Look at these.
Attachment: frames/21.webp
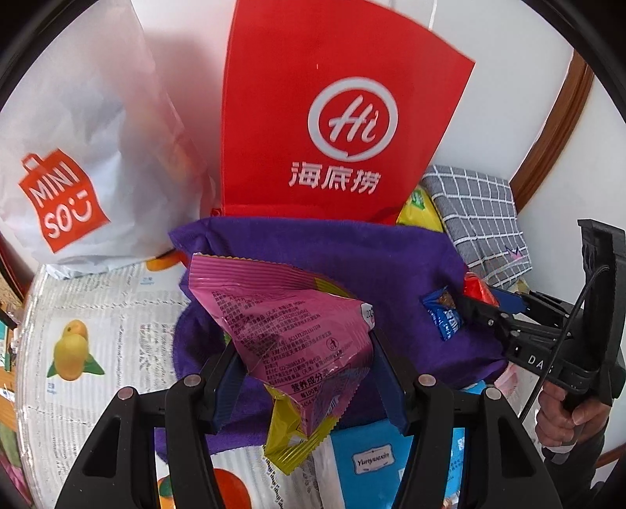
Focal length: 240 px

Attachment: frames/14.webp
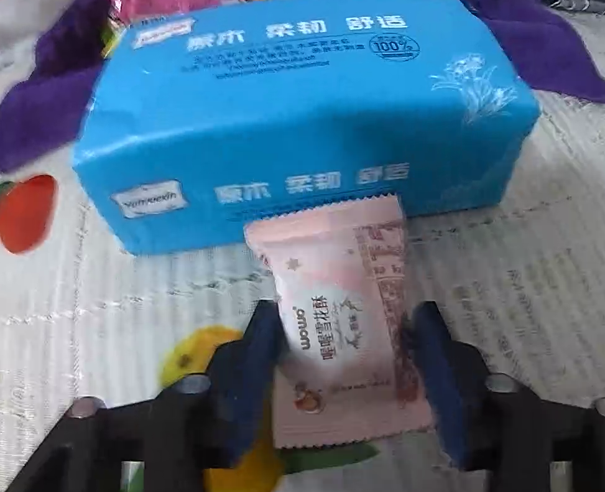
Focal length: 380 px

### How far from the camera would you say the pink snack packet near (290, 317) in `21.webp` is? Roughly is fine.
0.10 metres.

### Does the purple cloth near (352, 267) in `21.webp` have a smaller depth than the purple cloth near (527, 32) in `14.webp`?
No.

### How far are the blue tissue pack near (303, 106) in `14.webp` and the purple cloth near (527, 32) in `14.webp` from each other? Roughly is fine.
0.16 metres.

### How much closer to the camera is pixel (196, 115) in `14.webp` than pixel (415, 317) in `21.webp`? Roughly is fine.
0.15 metres.

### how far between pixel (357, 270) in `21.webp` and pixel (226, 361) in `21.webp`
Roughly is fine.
0.22 metres.

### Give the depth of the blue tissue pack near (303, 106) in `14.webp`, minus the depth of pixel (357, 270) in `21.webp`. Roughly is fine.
-0.18 metres.

